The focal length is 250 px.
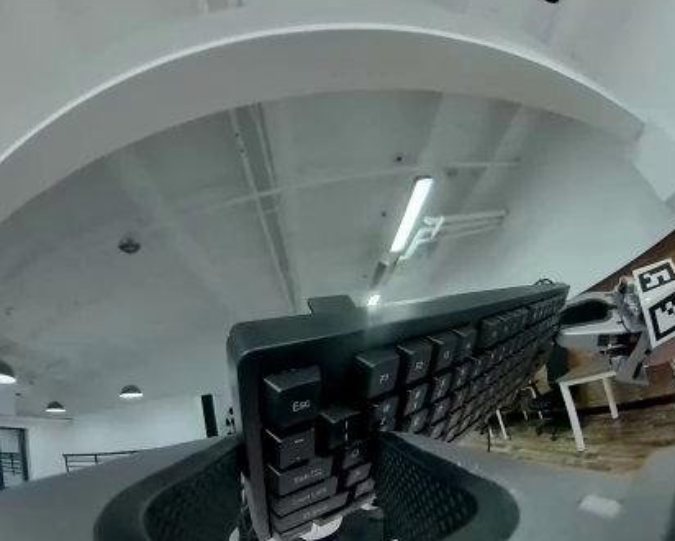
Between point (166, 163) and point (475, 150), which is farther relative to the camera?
point (475, 150)

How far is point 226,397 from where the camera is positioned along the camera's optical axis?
23.386ft

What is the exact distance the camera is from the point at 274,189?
2.517 metres

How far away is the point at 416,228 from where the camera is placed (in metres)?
3.174

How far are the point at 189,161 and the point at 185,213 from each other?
625 mm

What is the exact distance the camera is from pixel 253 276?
4059mm

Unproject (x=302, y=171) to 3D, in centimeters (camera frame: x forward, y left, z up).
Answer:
(259.0, 35.7, 105.8)

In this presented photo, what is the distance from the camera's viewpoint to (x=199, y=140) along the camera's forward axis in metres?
2.072

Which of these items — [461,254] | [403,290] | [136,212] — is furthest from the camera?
[403,290]

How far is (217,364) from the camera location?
5903mm

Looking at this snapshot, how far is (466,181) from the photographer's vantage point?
3.175 metres

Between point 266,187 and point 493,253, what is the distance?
340.3 centimetres

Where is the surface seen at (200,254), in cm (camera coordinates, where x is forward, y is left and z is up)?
(323.3, 191.5, 26.4)

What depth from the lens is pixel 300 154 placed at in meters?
2.425

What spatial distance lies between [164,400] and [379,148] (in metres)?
7.922

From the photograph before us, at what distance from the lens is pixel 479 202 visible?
11.736ft

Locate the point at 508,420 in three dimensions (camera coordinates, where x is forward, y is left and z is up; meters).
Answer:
(3.368, -3.000, -2.416)

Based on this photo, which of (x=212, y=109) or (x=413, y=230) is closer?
(x=212, y=109)

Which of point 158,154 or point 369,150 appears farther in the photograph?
point 369,150

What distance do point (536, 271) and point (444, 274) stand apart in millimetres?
2097

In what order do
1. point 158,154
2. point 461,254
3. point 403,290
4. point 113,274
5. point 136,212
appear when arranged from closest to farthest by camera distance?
point 158,154 < point 136,212 < point 113,274 < point 461,254 < point 403,290

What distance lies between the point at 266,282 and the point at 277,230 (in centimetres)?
139.6

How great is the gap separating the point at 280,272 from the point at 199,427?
17.232ft
